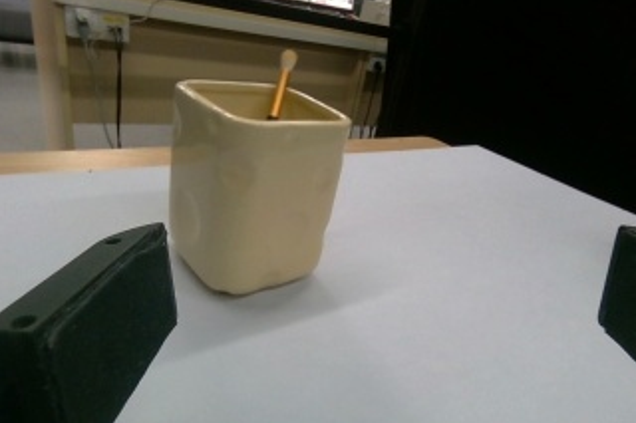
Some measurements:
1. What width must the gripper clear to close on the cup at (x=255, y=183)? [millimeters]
97 millimeters
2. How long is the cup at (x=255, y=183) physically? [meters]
0.136 meters
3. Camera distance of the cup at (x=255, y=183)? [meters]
0.221 meters
